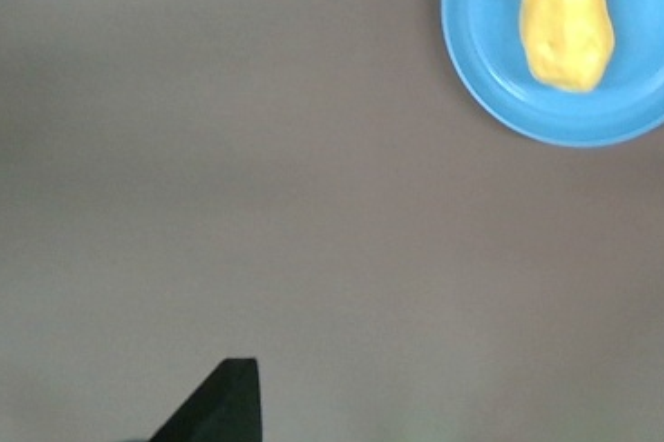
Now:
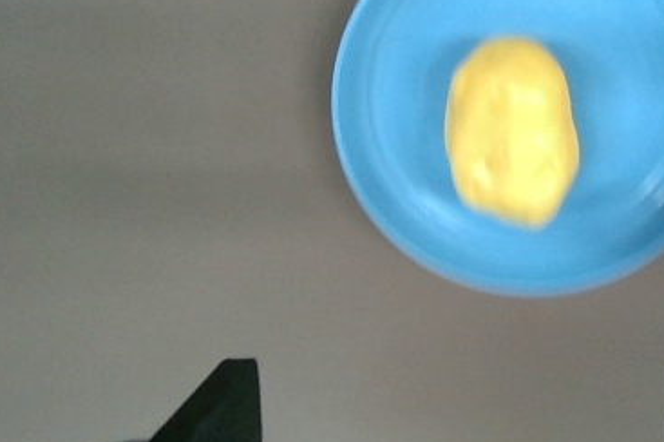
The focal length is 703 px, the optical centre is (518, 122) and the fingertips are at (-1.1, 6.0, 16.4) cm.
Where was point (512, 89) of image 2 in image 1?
out of view
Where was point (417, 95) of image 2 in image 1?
[498, 5]
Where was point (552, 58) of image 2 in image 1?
out of view
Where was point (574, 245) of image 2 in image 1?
[614, 108]
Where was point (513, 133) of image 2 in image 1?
[567, 21]
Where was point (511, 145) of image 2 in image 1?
[565, 30]
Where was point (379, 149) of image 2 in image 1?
[473, 44]
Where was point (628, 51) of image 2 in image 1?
out of view
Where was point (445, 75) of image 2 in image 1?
out of view
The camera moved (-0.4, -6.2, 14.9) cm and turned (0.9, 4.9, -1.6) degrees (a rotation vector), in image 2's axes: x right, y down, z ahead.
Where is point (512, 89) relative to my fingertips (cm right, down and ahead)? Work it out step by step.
Same point in image 1: out of view, so can't triangulate
Depth by eye ≈ 30.3 cm
Right of the camera = (x − centre x) × depth ÷ focal length = (512 − 518) × 30.3 ÷ 703 = -0.3 cm
Down from the camera = (y − centre y) × depth ÷ focal length = (89 − 122) × 30.3 ÷ 703 = -1.4 cm
Offset = (right, down, depth) − fingertips = (-0.3, -1.4, 30.3) − (-1.1, 6.0, 16.4) = (0.8, -7.4, 13.9) cm
Would closing now pinch that exact spot? no
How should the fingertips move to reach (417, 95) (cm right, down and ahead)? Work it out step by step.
Same point in image 1: (498, 5)
Lens distortion: small
With the camera's turn undone = (498, 5) rotated by (-0.9, -4.9, 1.6) degrees = (441, 14)
Disparity in y = 14 − 95 = -81 px
Pixels from centre = 14 − 122 = -108 px
Depth = (focal length × move down − pixels from centre × move ahead) ÷ disparity = (703 × (-6.2) − (-108) × 14.9) ÷ (-81) = (-4358.6 − (-1609.2)) ÷ (-81) = -2749.4 ÷ (-81) = 33.9 cm
Right of the camera = (x − centre x) × depth ÷ focal length = (417 − 518) × 33.9 ÷ 703 = -4.9 cm
Down from the camera = (y − centre y) × depth ÷ focal length = (95 − 122) × 33.9 ÷ 703 = -1.3 cm
Offset = (right, down, depth) − fingertips = (-4.9, -1.3, 33.9) − (-1.1, 6.0, 16.4) = (-3.8, -7.3, 17.5) cm
Would closing now pinch that exact spot? no
